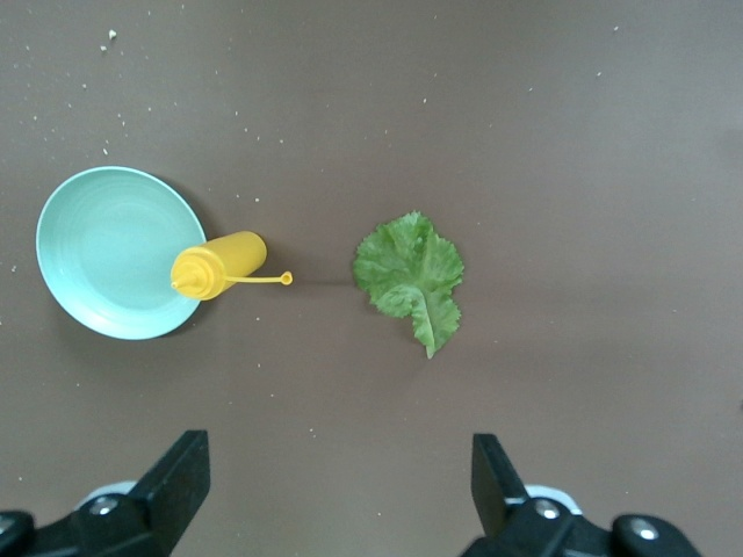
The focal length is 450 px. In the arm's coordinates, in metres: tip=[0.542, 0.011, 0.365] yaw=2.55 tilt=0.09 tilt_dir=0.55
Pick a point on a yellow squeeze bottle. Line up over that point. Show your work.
Yellow squeeze bottle: pixel (210, 267)
Going straight down, the gripper lands at: (373, 271)
Error right in the image ≈ -0.133 m
Error up in the image ≈ 0.029 m
Image right, in the arm's axes = (cos(yaw), sin(yaw)) = (cos(2.55), sin(2.55)) = (-0.830, 0.558)
Image up, in the arm's axes = (-sin(yaw), cos(yaw)) = (-0.558, -0.830)
Move = error right × image right + error up × image up = -0.133 × (-0.830, 0.558) + 0.029 × (-0.558, -0.830) = (0.094, -0.098) m
Target = tip + move = (0.542, 0.011) + (0.094, -0.098) = (0.636, -0.087) m
Distance to move = √(0.094² + (-0.098)²) = 0.136 m
Already lined up (within 0.02 m)? 0.136 ≥ 0.02, so no
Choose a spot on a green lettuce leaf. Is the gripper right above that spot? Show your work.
Green lettuce leaf: pixel (409, 269)
Going straight down, the gripper lands at: (373, 271)
Error right in the image ≈ 0.041 m
Error up in the image ≈ 0.002 m
Image right, in the arm's axes = (cos(yaw), sin(yaw)) = (cos(2.55), sin(2.55)) = (-0.830, 0.558)
Image up, in the arm's axes = (-sin(yaw), cos(yaw)) = (-0.558, -0.830)
Move = error right × image right + error up × image up = 0.041 × (-0.830, 0.558) + 0.002 × (-0.558, -0.830) = (-0.035, 0.021) m
Target = tip + move = (0.542, 0.011) + (-0.035, 0.021) = (0.507, 0.032) m
Distance to move = √((-0.035)² + 0.021²) = 0.041 m
Lined up (within 0.02 m)? 0.041 ≥ 0.02, so no
